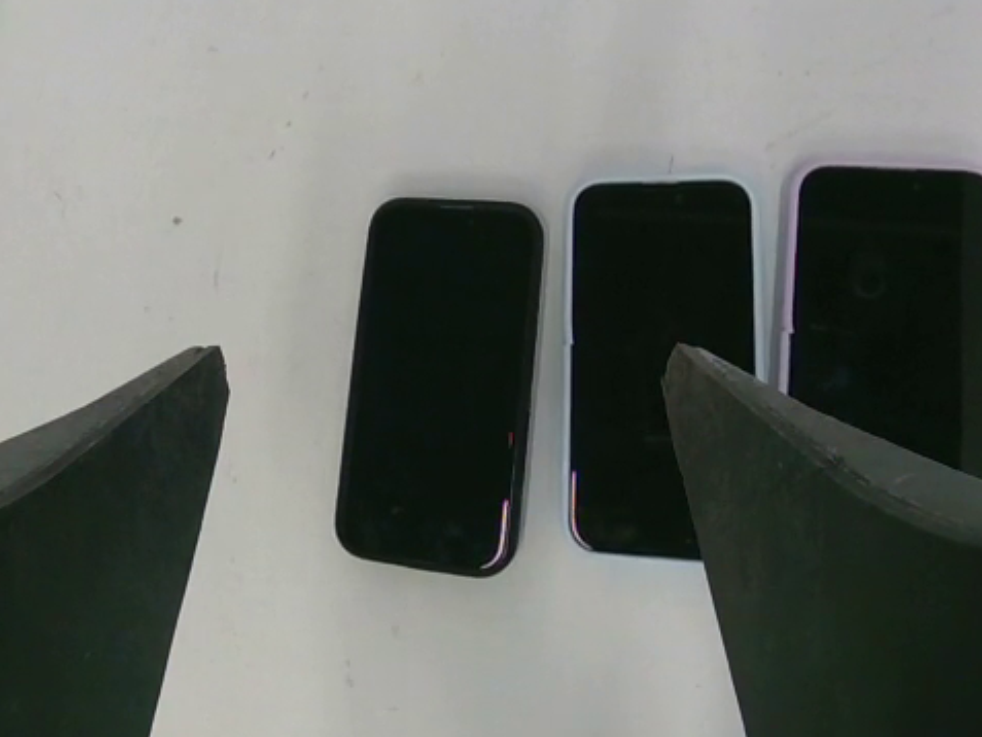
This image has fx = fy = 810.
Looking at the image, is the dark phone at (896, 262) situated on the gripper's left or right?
The answer is right.
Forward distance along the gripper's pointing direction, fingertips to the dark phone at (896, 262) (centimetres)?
Close to 11.0 cm.
